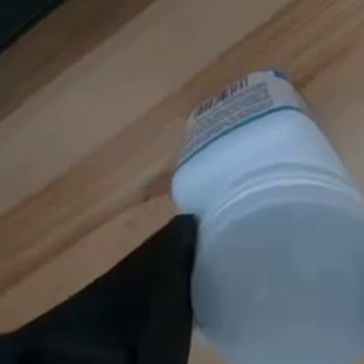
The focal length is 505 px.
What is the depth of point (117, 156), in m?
0.17
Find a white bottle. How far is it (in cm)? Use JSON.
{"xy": [282, 238], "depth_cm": 8.7}
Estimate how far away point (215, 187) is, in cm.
10.4
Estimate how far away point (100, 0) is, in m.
0.15
